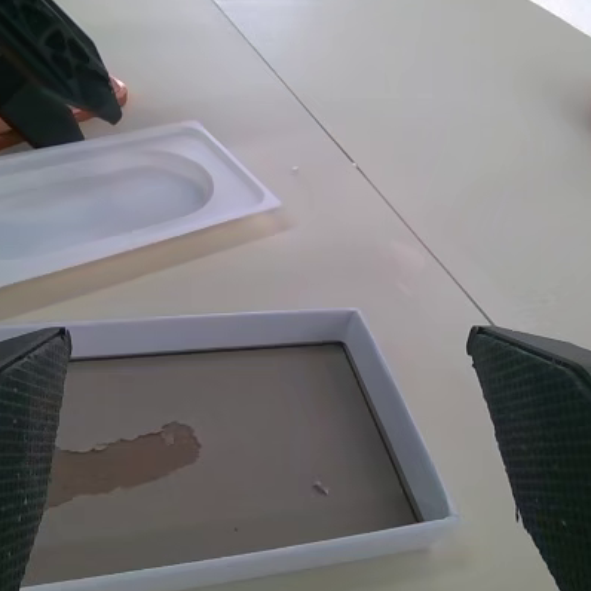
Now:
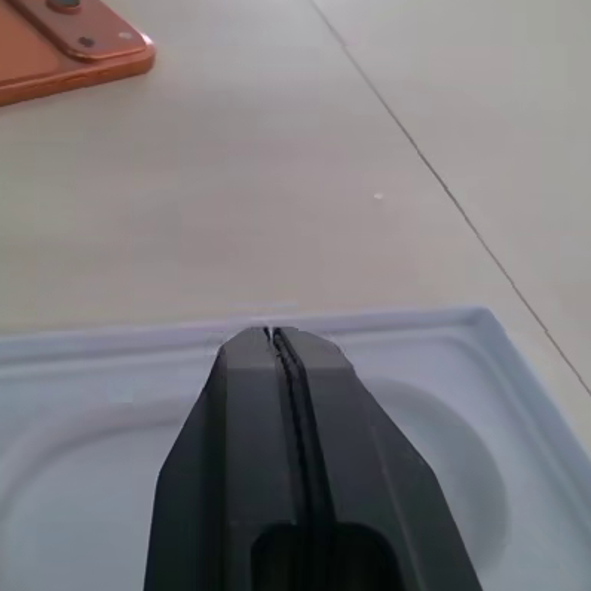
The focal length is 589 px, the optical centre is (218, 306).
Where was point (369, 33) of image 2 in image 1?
[296, 55]
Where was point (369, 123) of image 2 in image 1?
[296, 124]
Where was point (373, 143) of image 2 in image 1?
[299, 138]
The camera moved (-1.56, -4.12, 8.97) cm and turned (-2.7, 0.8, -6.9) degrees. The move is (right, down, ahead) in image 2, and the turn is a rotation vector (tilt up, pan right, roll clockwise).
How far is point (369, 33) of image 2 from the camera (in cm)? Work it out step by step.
Same point in image 1: (296, 55)
Lens distortion: small
Without the rotation = (296, 55) rotated by (2.7, -0.8, 6.9) degrees = (321, 33)
Shift in x = 321 − 369 = -48 px
Pixels from centre = 321 − 218 = 103 px
Depth = (focal length × move right − pixels from centre × move ahead) / shift = (589 × (-1.56) − 103 × 8.97) / (-48) = (-918.84 − 923.91) / (-48) = -1842.75 / (-48) = 38.4 cm
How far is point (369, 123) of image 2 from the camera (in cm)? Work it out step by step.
Same point in image 1: (296, 124)
Lens distortion: small
Without the rotation = (296, 124) rotated by (2.7, -0.8, 6.9) degrees = (312, 104)
Shift in x = 312 − 369 = -57 px
Pixels from centre = 312 − 218 = 94 px
Depth = (focal length × move right − pixels from centre × move ahead) / shift = (589 × (-1.56) − 94 × 8.97) / (-57) = (-918.84 − 843.18) / (-57) = -1762.02 / (-57) = 30.9 cm
